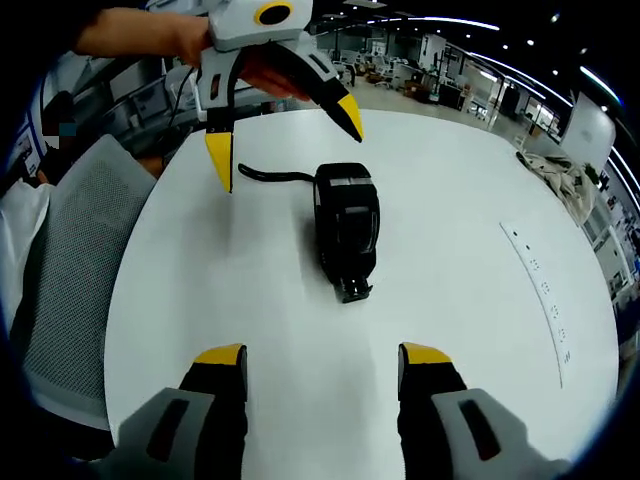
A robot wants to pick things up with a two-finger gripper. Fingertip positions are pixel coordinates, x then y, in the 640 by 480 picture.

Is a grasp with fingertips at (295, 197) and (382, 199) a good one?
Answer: Yes

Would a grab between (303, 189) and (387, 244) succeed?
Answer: Yes

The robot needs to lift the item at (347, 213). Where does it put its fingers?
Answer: [[308, 228], [384, 220]]

